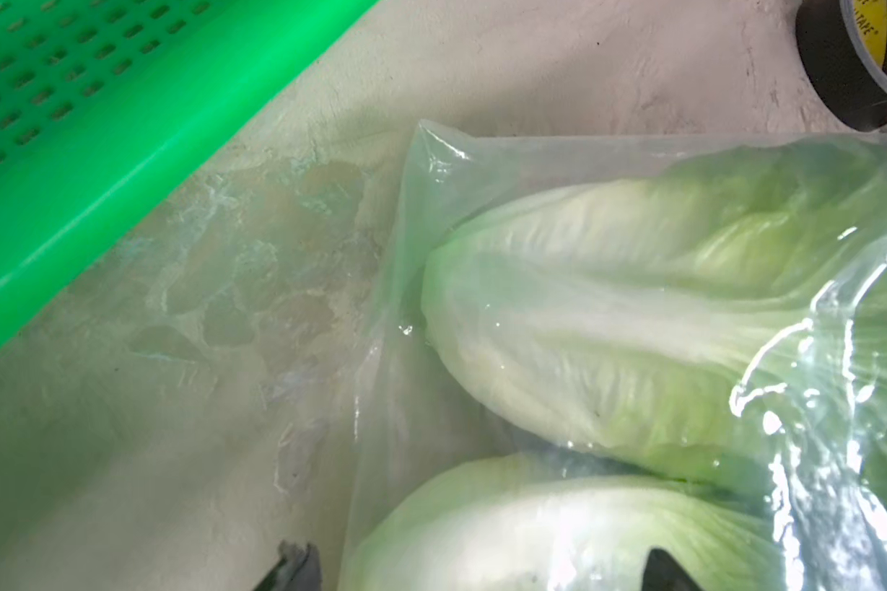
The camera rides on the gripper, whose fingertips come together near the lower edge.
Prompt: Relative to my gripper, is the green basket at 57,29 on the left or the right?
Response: left

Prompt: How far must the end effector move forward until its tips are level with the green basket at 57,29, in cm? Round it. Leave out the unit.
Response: 11

